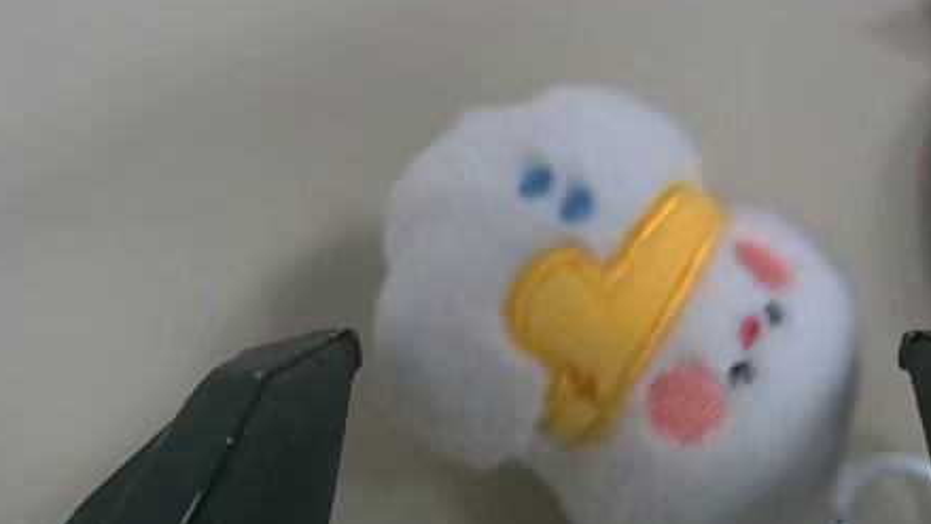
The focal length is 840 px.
the white plush charm span across	4.3 centimetres
the white plush charm estimated length	6.7 centimetres
the white plush charm camera range	9.9 centimetres
